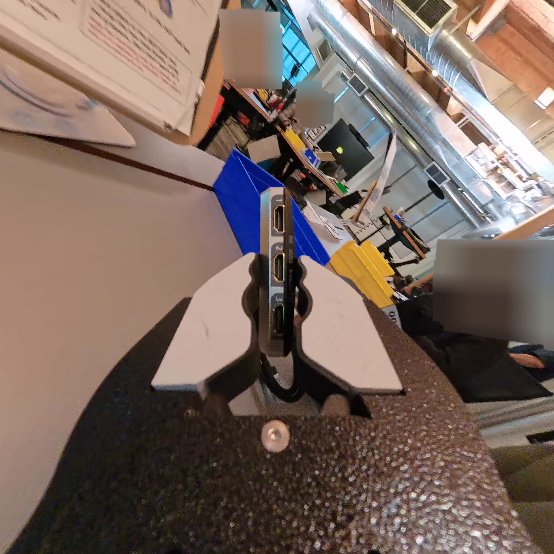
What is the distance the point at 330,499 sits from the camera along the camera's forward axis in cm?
4.1

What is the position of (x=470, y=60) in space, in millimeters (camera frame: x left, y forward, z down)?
(-2220, 2671, -2485)

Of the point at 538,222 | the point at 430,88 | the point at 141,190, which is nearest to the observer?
the point at 141,190

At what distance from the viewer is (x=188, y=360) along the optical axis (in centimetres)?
6.9

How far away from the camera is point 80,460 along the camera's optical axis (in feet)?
0.16

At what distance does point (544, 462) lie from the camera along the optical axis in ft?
0.96

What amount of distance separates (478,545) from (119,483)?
0.06 metres

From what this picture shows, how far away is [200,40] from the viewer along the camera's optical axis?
326 mm

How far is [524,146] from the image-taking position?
2685 millimetres

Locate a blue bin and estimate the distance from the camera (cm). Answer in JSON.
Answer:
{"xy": [240, 210], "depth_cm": 49.9}

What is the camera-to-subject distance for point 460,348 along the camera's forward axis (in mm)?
939

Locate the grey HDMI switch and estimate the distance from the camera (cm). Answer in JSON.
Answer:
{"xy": [274, 270], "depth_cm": 12.1}

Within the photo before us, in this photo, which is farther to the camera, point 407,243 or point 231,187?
point 407,243

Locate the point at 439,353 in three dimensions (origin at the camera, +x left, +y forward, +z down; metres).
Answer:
(-0.648, 0.929, 0.306)

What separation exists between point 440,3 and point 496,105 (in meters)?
1.34

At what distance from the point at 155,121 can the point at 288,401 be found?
41.0cm

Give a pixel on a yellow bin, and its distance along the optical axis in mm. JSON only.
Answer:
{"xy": [363, 270], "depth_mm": 836}

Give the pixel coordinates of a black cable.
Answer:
(281, 389)

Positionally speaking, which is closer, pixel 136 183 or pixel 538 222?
pixel 136 183

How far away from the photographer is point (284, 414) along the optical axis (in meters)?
0.32

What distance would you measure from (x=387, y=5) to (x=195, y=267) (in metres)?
4.72
